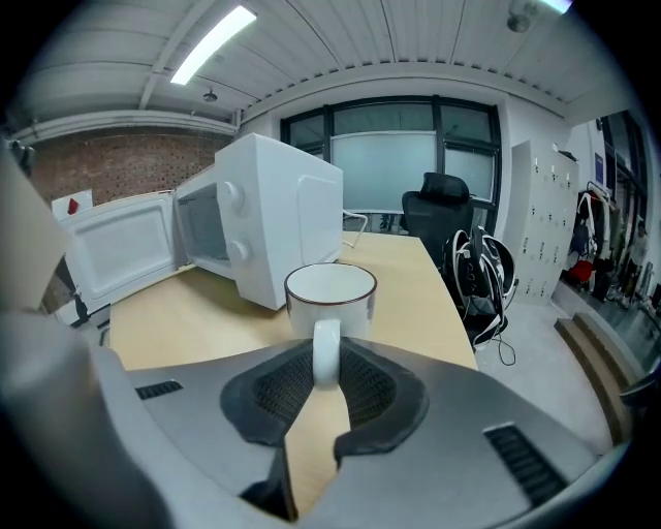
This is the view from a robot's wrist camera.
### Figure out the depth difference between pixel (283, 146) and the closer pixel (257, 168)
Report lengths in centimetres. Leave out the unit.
2.8

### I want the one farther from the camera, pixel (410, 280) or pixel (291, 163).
pixel (410, 280)

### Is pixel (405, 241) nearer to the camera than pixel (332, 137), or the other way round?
pixel (405, 241)

